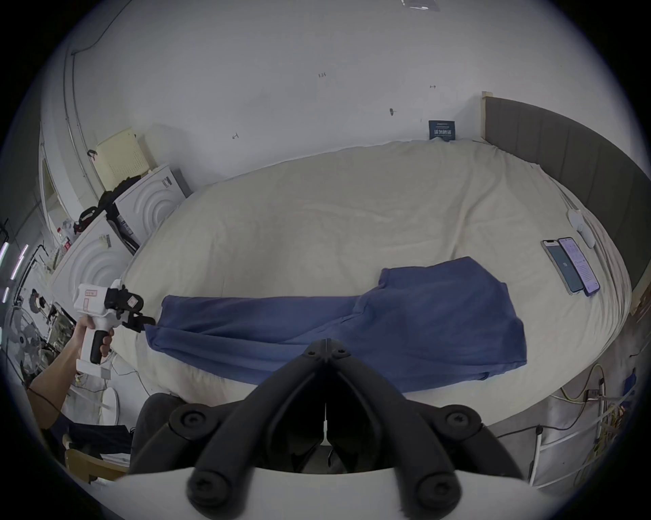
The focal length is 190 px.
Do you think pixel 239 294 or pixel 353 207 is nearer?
pixel 239 294

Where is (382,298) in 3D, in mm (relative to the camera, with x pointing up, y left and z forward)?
(-54, -79, 260)

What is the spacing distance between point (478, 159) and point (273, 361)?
90.3 centimetres

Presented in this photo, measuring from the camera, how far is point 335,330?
0.809 ft

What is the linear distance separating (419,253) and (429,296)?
0.10 meters

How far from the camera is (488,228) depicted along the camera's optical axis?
12.12 inches

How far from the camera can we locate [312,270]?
34.5cm

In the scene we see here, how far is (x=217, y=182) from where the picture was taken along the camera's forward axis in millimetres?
1100

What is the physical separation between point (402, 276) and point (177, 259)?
64.9 cm

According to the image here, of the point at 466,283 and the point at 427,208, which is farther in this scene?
the point at 427,208

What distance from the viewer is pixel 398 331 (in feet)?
0.75

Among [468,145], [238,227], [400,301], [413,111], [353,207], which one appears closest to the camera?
[400,301]

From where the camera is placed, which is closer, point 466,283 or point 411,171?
point 466,283

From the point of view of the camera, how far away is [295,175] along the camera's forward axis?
2.421 feet

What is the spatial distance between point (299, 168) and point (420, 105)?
31.66 inches

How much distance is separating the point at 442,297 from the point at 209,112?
1547 mm

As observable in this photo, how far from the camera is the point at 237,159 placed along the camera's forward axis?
1.14 meters

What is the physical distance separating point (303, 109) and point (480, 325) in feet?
4.04

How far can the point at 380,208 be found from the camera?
0.43 meters

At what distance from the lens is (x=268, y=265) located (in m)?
0.38

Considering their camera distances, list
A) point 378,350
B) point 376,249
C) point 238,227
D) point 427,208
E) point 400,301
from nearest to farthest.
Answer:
point 378,350, point 400,301, point 376,249, point 427,208, point 238,227

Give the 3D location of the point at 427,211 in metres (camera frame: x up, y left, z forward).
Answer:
(0.109, -0.229, 0.385)

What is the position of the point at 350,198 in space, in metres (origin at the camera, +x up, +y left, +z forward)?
(0.163, -0.066, 0.490)
